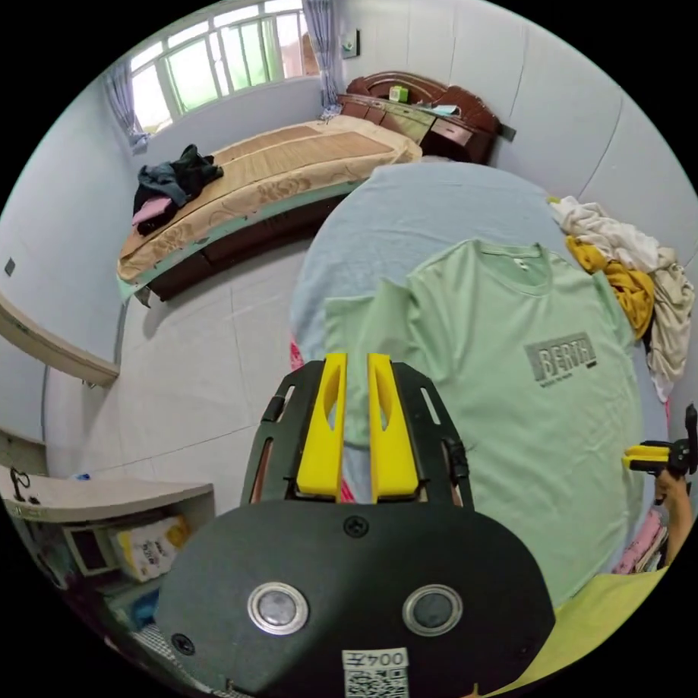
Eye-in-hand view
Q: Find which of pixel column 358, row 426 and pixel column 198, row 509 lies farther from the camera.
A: Pixel column 198, row 509.
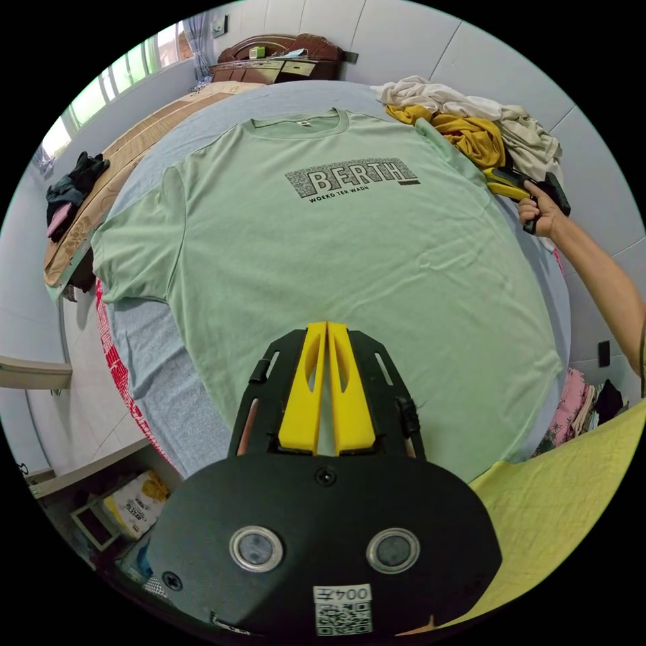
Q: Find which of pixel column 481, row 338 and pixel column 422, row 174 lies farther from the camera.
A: Pixel column 422, row 174.
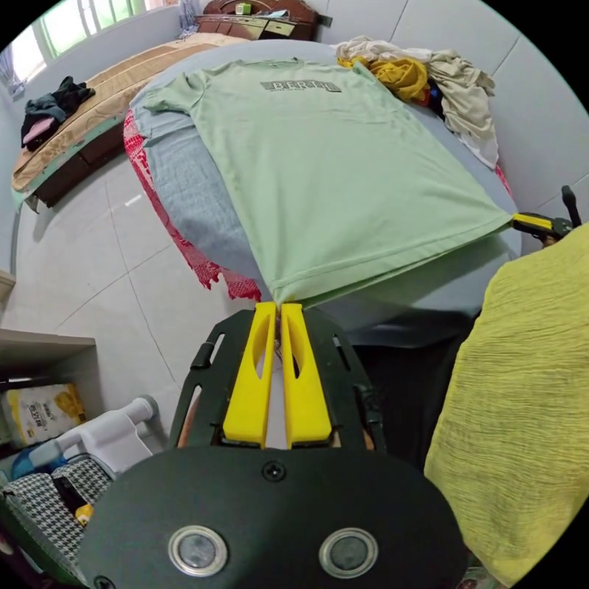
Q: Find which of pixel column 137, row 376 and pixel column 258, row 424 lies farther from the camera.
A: Pixel column 137, row 376.
